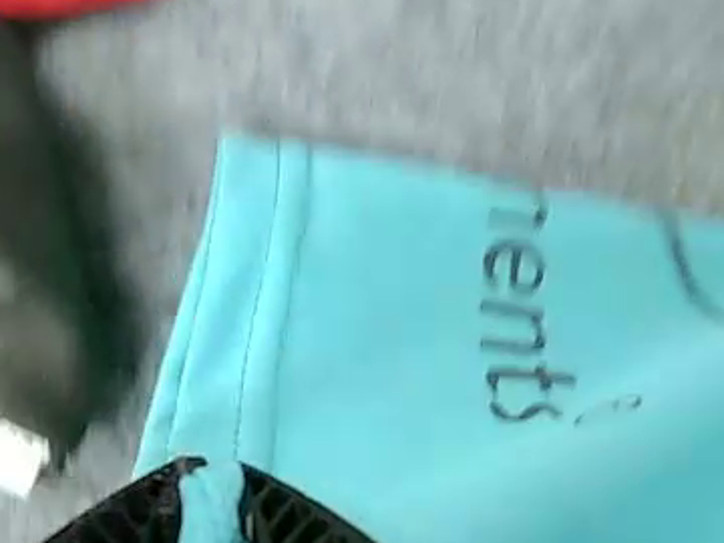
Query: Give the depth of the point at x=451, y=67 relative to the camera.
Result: 21 centimetres.
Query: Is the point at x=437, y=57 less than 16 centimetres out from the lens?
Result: No.
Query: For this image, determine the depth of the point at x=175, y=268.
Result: Maybe 20 centimetres.
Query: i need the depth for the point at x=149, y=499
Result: About 12 centimetres.
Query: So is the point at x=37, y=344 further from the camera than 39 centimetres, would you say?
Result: No.
